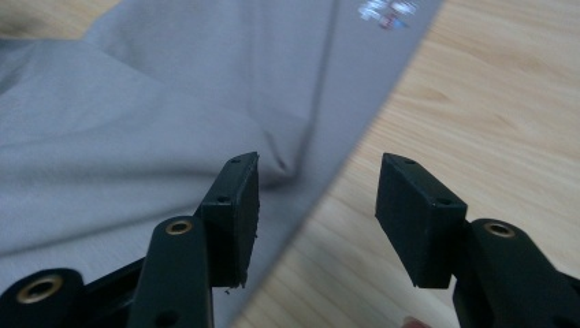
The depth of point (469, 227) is 6.9 centimetres.
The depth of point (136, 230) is 14.2 centimetres.
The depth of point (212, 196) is 7.6 centimetres.
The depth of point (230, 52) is 20.8 centimetres.
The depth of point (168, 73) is 20.0 centimetres.
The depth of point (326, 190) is 15.0 centimetres.
